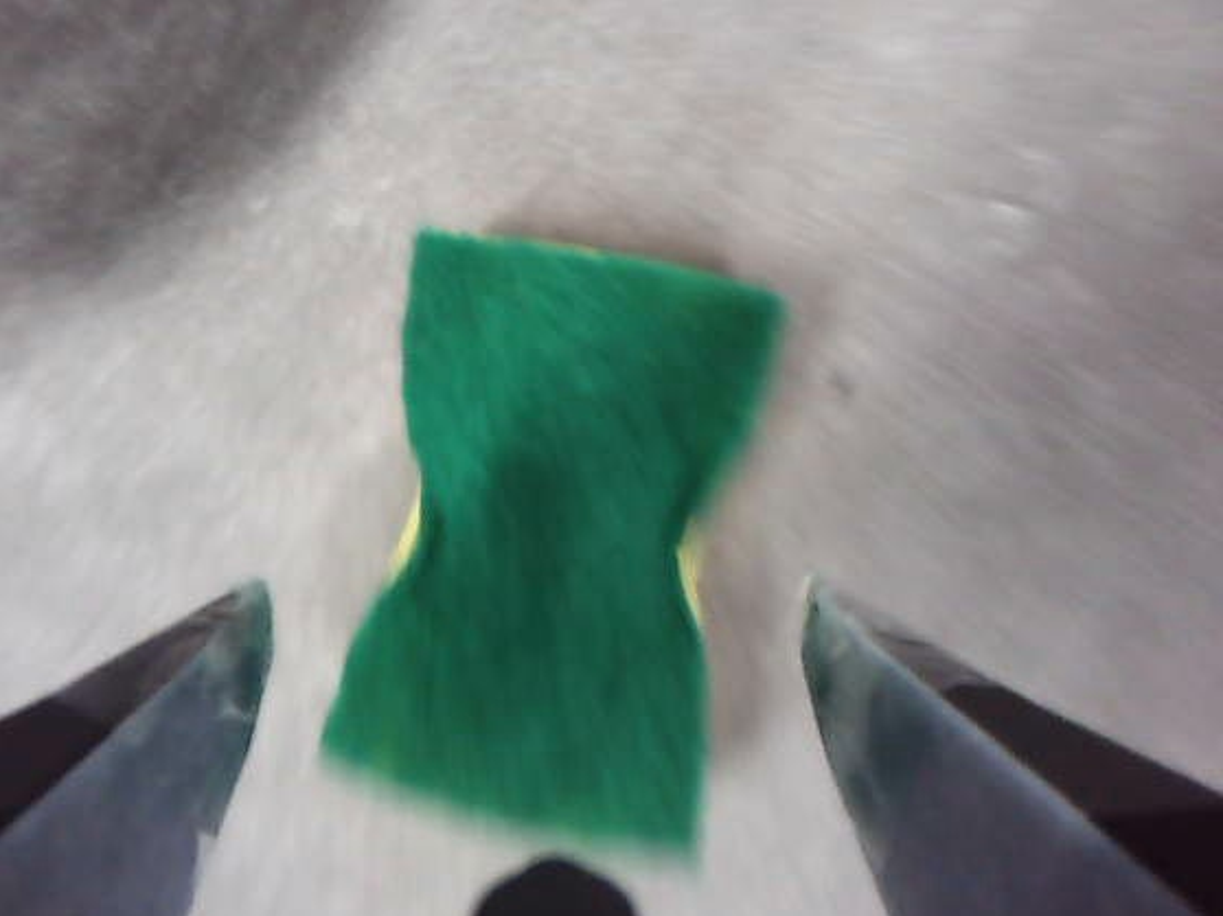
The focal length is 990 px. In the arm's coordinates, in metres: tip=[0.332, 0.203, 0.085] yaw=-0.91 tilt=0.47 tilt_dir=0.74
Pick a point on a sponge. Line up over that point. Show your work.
Sponge: at (524, 680)
Spot straight below the gripper: (545, 584)
Error right in the picture ≈ -0.004 m
Error up in the picture ≈ -0.018 m
Picture right, in the arm's axes = (cos(yaw), sin(yaw)) = (cos(-0.91), sin(-0.91)) = (0.614, -0.790)
Picture up, in the arm's axes = (-sin(yaw), cos(yaw)) = (0.790, 0.614)
Move = error right × picture right + error up × picture up = -0.004 × (0.614, -0.790) + (-0.018) × (0.790, 0.614) = (-0.017, -0.008) m
Target = tip + move = (0.332, 0.203) + (-0.017, -0.008) = (0.315, 0.195) m
Length of the move = √((-0.017)² + (-0.008)²) = 0.019 m
Already lined up (within 0.02 m)? 0.019 < 0.02, so yes
